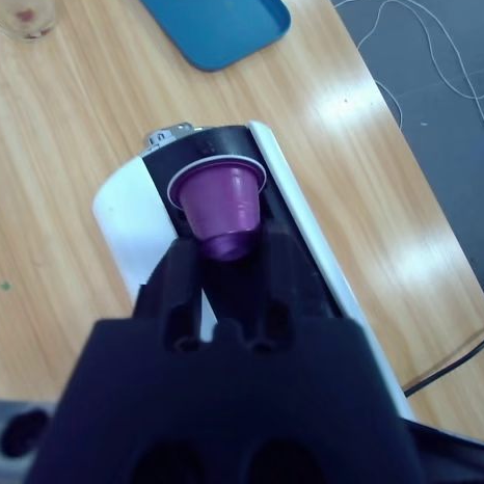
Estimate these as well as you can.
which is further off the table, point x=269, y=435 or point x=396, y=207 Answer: point x=269, y=435
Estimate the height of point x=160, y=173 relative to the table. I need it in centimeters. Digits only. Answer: 21.5
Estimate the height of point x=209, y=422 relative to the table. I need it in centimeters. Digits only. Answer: 28.4
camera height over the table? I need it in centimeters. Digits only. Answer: 33.2
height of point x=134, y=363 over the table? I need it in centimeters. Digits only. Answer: 27.3
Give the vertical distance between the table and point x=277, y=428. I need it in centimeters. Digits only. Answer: 28.7
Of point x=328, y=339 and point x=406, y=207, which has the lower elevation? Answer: point x=406, y=207
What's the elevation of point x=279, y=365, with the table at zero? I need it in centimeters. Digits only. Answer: 28.0
